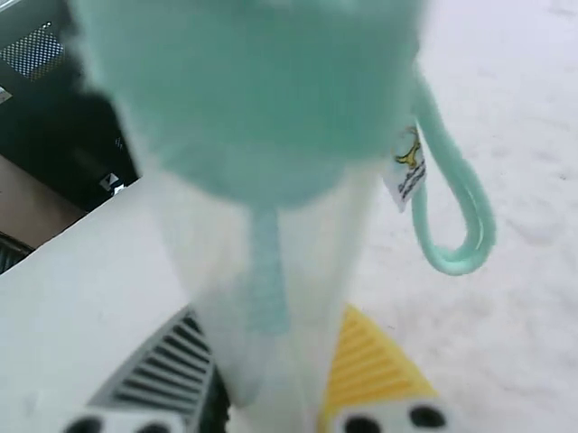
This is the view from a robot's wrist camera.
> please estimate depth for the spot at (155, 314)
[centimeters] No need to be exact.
about 31 cm
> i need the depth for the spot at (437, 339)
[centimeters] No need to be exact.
about 20 cm
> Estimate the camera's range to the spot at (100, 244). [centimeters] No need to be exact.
about 42 cm
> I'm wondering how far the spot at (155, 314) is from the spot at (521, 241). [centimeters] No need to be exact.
about 25 cm
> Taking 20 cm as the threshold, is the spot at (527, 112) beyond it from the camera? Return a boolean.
true
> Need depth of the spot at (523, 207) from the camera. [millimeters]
about 232 mm
